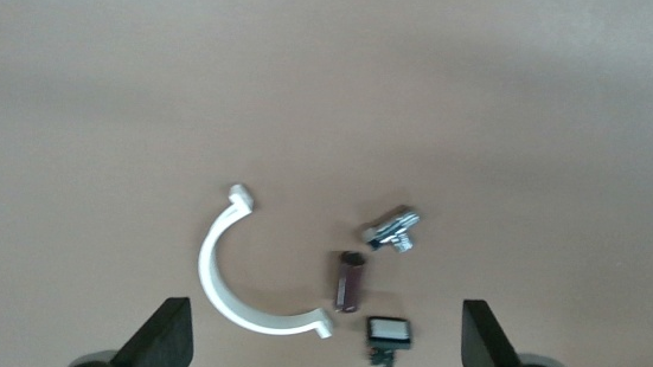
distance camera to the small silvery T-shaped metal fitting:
48.1 centimetres
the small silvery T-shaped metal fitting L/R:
Right
